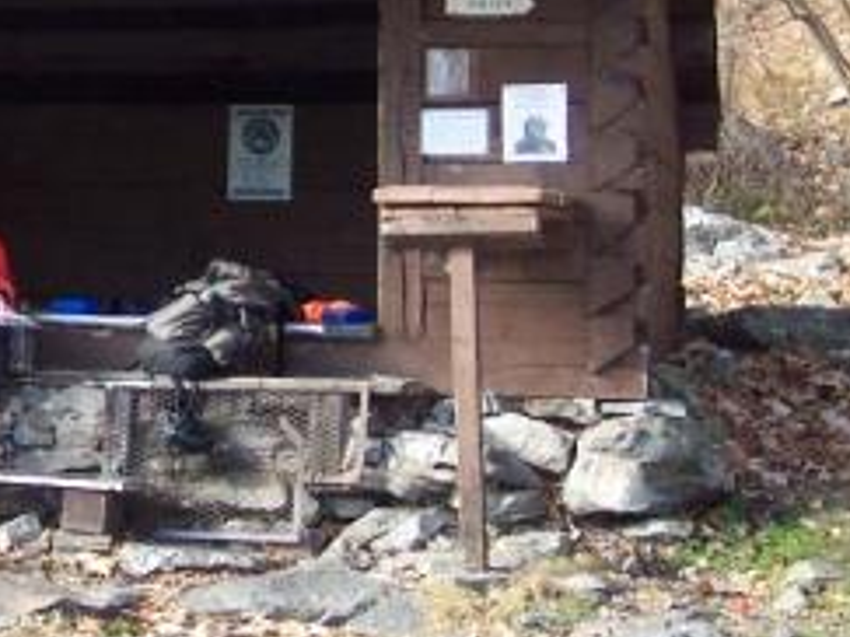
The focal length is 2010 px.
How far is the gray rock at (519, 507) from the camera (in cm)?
788.3
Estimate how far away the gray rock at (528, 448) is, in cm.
803.1
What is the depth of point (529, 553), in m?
7.555
